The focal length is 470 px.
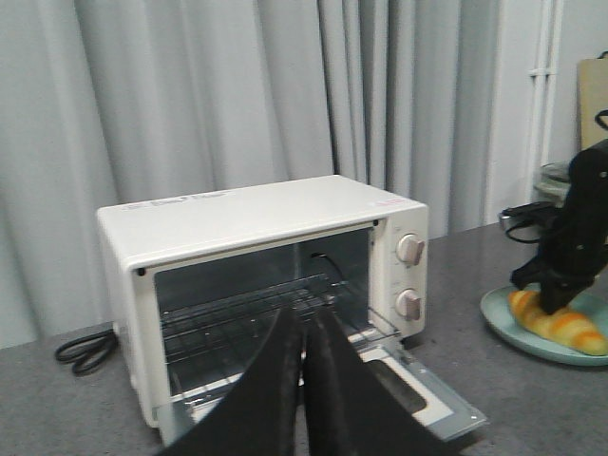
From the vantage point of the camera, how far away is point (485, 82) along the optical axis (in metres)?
1.008

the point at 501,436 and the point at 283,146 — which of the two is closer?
the point at 501,436

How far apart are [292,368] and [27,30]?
0.651m

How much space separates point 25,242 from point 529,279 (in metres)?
0.677

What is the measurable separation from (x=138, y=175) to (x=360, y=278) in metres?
0.372

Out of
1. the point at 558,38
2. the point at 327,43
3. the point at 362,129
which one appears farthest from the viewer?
the point at 558,38

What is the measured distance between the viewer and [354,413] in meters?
0.070

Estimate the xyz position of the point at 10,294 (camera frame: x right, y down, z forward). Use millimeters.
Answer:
(-402, 118, 647)

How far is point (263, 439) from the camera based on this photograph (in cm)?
6.3

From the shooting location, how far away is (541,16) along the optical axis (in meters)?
1.013

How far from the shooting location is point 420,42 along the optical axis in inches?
35.74

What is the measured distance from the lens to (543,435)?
48.2 cm

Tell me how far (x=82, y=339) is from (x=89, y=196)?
0.196 m

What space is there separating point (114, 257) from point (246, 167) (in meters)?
0.355

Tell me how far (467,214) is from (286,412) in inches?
42.94

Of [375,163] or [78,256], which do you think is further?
[375,163]

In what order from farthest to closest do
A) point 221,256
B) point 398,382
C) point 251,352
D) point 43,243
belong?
point 43,243 → point 251,352 → point 398,382 → point 221,256

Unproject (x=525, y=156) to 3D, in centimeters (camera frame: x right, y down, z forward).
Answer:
(51.8, -12.3, 110.6)

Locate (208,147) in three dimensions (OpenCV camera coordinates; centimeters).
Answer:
(-15.8, -10.1, 77.0)

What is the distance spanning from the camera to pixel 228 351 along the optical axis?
57.4cm

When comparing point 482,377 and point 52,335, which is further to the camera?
point 52,335

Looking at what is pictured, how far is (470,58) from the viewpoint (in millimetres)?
983

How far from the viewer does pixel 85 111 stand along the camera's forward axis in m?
0.629
